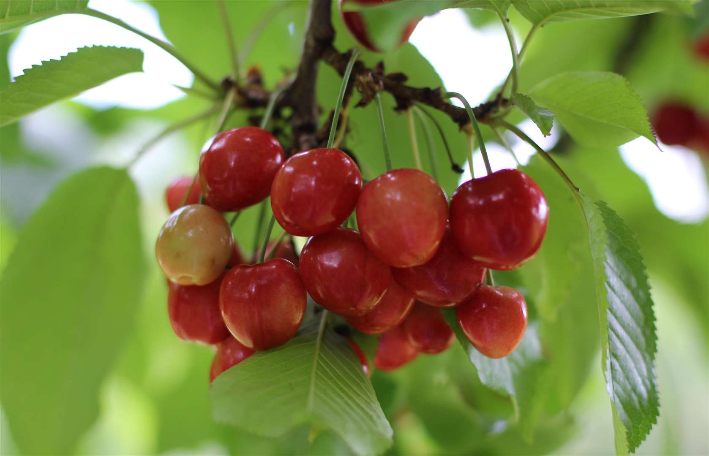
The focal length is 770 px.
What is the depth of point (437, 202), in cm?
17.1
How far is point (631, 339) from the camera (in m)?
0.191
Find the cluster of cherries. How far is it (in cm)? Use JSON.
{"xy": [346, 260], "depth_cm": 17.7}
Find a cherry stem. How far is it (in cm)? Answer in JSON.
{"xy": [342, 96], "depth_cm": 19.0}
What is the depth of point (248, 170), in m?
0.193
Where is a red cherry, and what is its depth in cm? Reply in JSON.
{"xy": [499, 219], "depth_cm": 16.9}
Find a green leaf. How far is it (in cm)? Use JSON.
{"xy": [595, 107], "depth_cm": 19.7}
